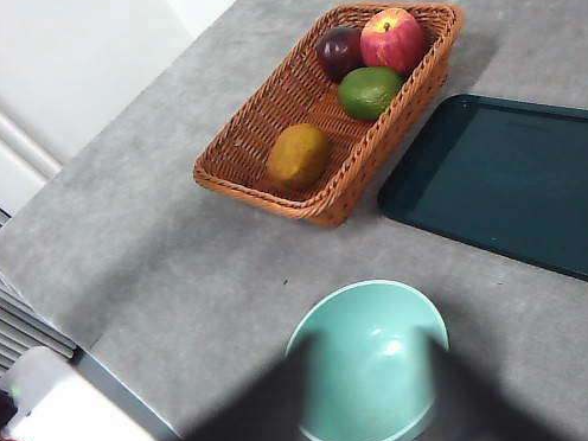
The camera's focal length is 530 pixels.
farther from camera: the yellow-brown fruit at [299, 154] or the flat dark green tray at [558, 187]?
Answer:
the yellow-brown fruit
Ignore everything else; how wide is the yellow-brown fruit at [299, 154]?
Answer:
around 2.2 in
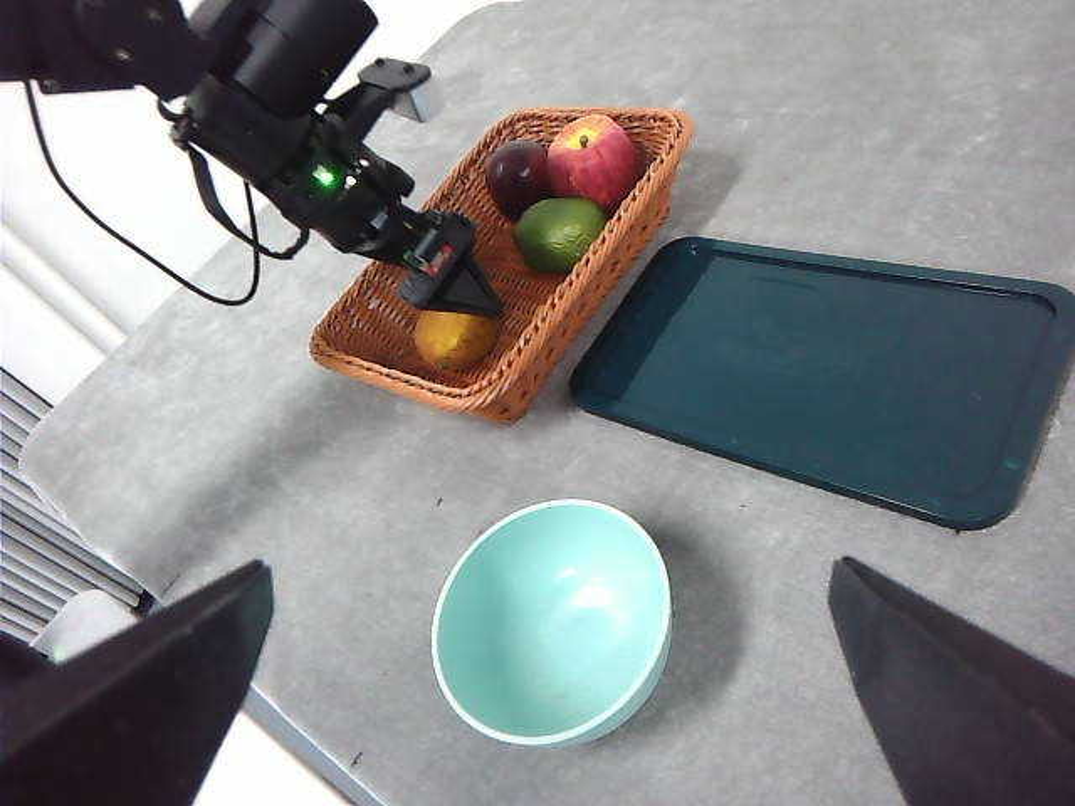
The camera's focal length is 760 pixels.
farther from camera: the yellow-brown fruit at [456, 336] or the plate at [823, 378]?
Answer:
the yellow-brown fruit
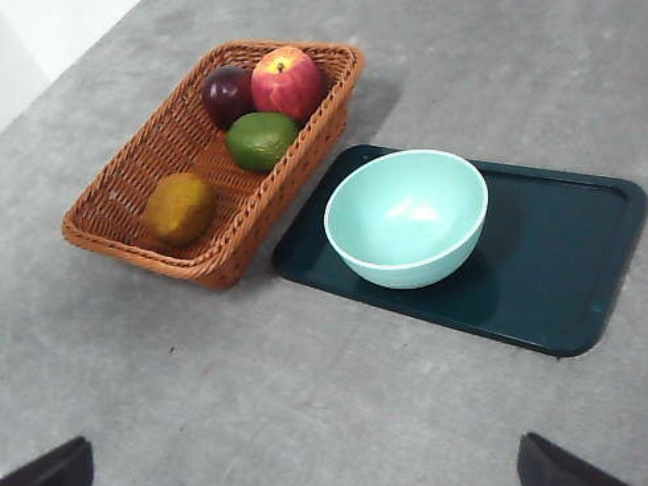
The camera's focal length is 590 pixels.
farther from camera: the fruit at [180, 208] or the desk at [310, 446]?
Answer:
the fruit
